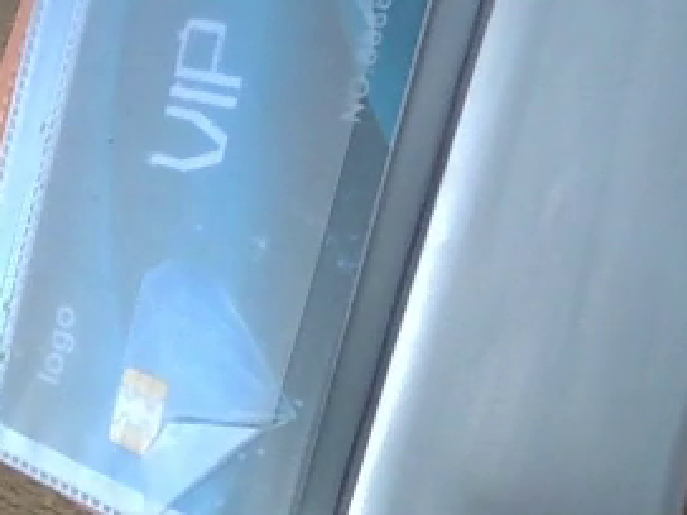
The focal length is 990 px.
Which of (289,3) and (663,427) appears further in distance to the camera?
(289,3)

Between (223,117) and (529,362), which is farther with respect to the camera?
(223,117)

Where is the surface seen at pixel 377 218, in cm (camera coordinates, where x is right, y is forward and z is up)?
(0.4, 11.9, 0.5)

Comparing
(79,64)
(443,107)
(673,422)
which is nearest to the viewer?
(673,422)

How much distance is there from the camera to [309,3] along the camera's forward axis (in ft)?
0.408

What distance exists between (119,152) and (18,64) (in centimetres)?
3.1

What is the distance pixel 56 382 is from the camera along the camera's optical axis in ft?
0.461

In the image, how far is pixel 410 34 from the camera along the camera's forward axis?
119 millimetres

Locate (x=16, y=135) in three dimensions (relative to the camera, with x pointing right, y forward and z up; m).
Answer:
(-0.051, 0.152, 0.019)

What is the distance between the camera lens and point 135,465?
132 mm

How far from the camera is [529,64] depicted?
0.370 ft

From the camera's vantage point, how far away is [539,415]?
0.099m

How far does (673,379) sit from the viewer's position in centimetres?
8.5

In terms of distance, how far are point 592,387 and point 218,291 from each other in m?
0.053

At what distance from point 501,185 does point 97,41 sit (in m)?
0.066

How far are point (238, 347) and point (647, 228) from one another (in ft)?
0.182

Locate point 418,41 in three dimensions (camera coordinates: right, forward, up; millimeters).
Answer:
(9, 119, 26)

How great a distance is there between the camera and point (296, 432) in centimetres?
12.1

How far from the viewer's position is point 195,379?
0.128 metres

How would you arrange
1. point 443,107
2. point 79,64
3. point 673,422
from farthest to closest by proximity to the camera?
point 79,64
point 443,107
point 673,422

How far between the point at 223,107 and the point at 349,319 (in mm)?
33
